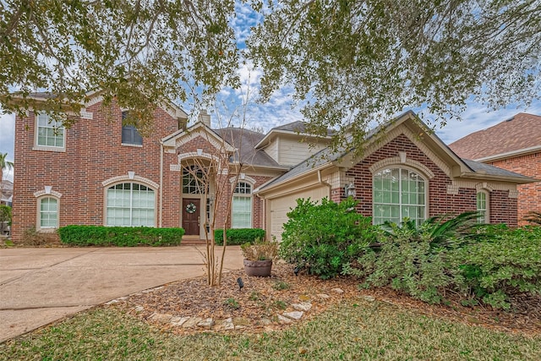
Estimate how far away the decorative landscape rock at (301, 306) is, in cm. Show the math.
Edge pixels: (291, 305), (311, 306)
True span ≈ 29.7 cm
Apparent span = √((311 - 291)² + (306 - 305)²) = 20 px
Focal length ≈ 300 px
Distance = focal length · true span / apparent span = 300 · 29.7 / 20 = 445.5 cm
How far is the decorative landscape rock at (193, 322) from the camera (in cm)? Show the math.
Edge pixels: (182, 326), (202, 319)
True span ≈ 25.8 cm
Apparent span = √((202 - 182)² + (326 - 319)²) = 21 px
Distance = focal length · true span / apparent span = 300 · 25.8 / 21 = 368.6 cm
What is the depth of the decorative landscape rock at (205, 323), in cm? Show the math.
Edge pixels: (197, 326), (213, 320)
True span ≈ 20.6 cm
Apparent span = √((213 - 197)² + (326 - 320)²) = 17 px
Distance = focal length · true span / apparent span = 300 · 20.6 / 17 = 363.5 cm
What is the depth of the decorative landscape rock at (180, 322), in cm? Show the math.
Edge pixels: (171, 318), (190, 318)
True span ≈ 22.6 cm
Apparent span = 190 - 171 = 19 px
Distance = focal length · true span / apparent span = 300 · 22.6 / 19 = 356.8 cm
